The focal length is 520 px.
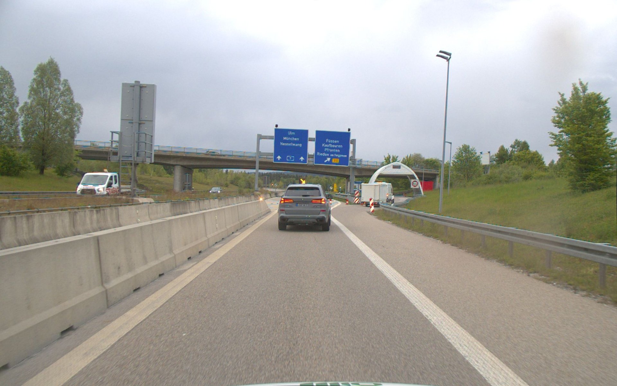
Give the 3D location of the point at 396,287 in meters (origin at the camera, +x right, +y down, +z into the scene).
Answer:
(1.36, 1.52, 8.49)

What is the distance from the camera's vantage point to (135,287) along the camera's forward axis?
7.57 metres

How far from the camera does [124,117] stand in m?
22.4

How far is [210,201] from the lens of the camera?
1398 inches

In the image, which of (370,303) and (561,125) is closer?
(370,303)

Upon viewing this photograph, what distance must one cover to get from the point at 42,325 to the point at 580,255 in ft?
27.6

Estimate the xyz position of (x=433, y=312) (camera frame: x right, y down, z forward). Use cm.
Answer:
(156, 151, 671)

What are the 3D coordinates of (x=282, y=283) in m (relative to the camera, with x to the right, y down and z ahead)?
(-0.51, 1.48, 8.61)

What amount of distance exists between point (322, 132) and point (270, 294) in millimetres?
72408

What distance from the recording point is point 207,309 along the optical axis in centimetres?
671

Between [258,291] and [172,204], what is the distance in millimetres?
18316

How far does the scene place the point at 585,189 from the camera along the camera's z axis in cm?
2812

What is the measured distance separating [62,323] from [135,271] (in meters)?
2.52

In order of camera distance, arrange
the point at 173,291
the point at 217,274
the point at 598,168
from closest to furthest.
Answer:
the point at 173,291 → the point at 217,274 → the point at 598,168

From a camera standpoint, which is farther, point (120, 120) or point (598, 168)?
point (598, 168)

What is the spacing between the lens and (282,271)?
9.86 meters

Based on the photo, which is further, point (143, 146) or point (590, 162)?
point (590, 162)

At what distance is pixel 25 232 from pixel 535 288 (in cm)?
1081

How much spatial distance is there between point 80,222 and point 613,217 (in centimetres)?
1695

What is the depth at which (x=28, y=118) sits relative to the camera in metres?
67.0

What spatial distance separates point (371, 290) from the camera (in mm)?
8061

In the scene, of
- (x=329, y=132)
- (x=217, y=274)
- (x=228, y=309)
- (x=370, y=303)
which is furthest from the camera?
(x=329, y=132)

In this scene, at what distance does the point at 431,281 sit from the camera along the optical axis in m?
8.92
